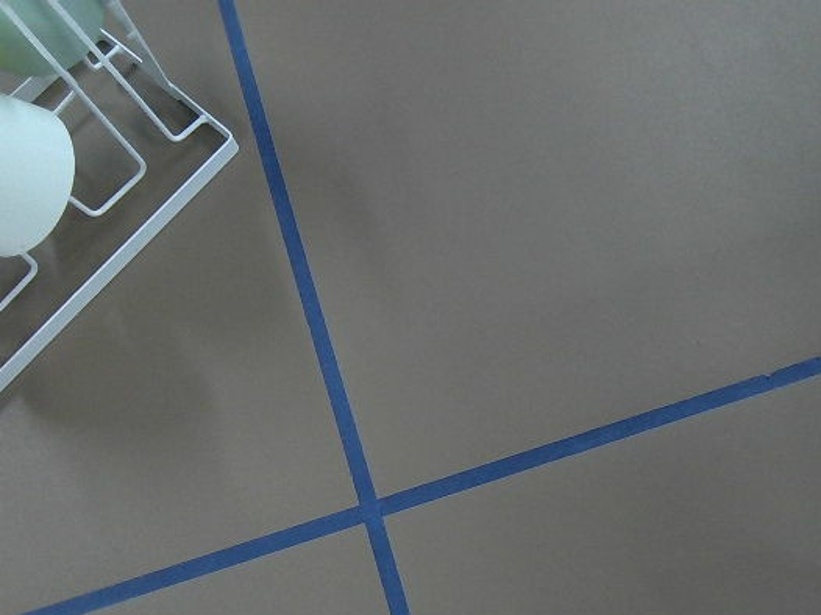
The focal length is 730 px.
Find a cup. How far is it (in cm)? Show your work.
Pixel: (10, 147)
Endpoints: (12, 99), (12, 255)
Span in the image = 255 - 99 = 156 px
Actual span ≈ 7.1 cm
Depth = focal length × actual span / span in the image = 730 × 7.1 / 156 = 33.2 cm
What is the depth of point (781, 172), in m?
0.437
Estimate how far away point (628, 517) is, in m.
0.394
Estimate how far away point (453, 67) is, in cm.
46.0
